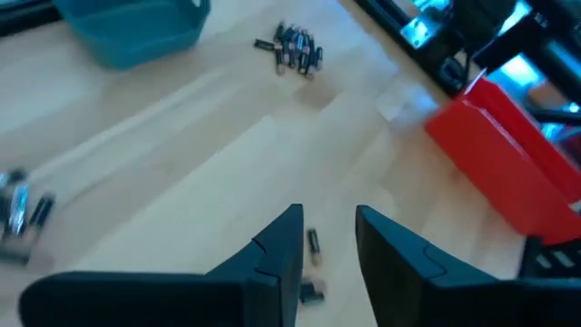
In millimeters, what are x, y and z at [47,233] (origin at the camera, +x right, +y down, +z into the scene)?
(-224, 61, 265)

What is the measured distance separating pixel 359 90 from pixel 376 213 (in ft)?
1.444

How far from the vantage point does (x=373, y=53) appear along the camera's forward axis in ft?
1.820

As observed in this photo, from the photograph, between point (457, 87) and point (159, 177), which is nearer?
point (159, 177)

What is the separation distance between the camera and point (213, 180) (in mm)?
344

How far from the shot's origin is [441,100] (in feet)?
1.912

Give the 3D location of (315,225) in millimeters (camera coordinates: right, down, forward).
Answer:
(28, 75, 373)

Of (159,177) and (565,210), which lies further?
(565,210)

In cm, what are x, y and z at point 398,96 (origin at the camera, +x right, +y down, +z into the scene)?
(19.3, -12.7, 53.5)

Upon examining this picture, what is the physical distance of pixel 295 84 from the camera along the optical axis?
44.9cm

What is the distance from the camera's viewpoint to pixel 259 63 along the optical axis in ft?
1.436

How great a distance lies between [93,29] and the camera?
13.81 inches

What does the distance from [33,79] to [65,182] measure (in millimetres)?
122

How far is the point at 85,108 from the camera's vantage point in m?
0.319

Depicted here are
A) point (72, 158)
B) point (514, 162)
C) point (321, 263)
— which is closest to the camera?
point (72, 158)

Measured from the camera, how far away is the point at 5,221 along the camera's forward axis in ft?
0.828

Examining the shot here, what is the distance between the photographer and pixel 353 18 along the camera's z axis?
0.573m

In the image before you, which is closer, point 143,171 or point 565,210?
point 143,171

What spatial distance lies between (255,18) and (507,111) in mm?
457

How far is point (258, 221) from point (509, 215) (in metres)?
0.449

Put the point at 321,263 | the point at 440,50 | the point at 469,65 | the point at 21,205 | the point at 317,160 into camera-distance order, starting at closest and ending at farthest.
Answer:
the point at 21,205 → the point at 321,263 → the point at 317,160 → the point at 440,50 → the point at 469,65

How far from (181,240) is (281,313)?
0.888 feet

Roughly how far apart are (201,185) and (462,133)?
41.6cm
